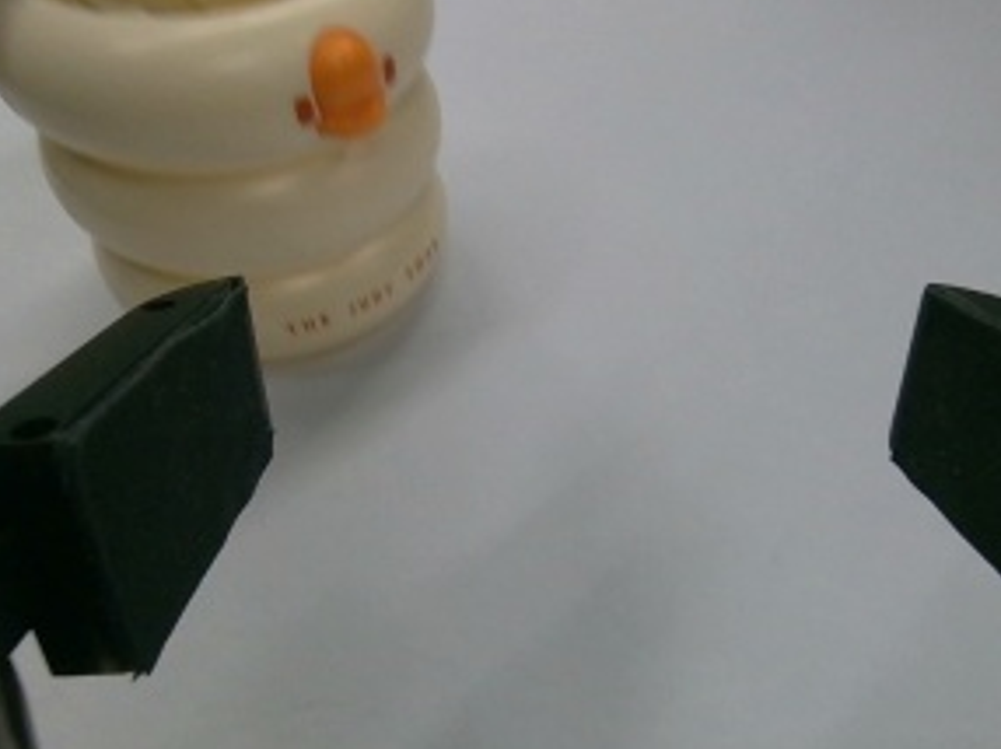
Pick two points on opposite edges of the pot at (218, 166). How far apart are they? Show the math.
True size ≈ 9.3 cm
Edge pixels: (43, 166), (435, 166)
Size in pixels = 435 - 43 = 392 px
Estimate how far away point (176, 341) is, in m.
0.08
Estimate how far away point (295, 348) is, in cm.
20.9
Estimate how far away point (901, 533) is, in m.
0.20
